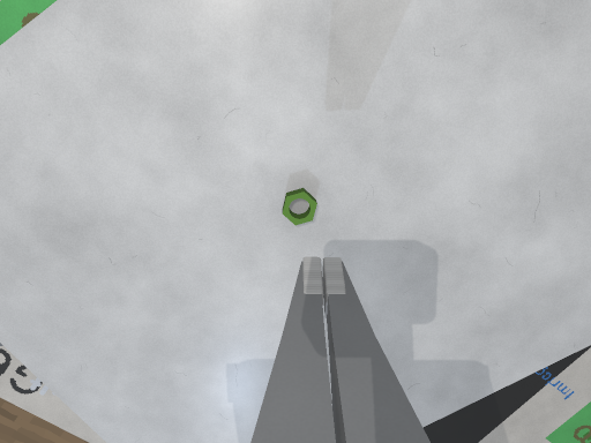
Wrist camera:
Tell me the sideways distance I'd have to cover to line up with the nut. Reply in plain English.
About 0.6cm to the left, I think.
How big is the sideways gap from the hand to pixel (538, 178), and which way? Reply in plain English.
Maybe 11.7cm to the right.
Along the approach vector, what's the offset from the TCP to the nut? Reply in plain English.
About 4.9cm along the axis.
